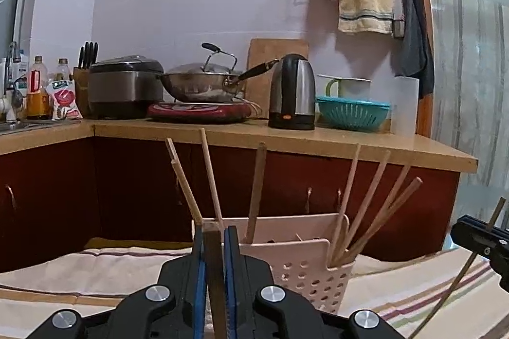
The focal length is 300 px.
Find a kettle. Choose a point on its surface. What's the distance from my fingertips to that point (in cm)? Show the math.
Where the fingertips would meet: at (215, 240), depth ~ 13.1 cm
Kettle: at (293, 88), depth ~ 83.3 cm
Forward = object depth - fingertip depth = 83.3 - 13.1 = 70.2 cm
Right of the fingertips ~ 22.2 cm
Down from the fingertips ~ -24.8 cm
Distance = sqrt(forward**2 + right**2 + down**2) = sqrt(70.2**2 + 22.2**2 + (-24.8)**2) = 77.7 cm
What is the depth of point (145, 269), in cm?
48.2
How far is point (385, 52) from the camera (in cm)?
106.1
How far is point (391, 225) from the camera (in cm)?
66.5
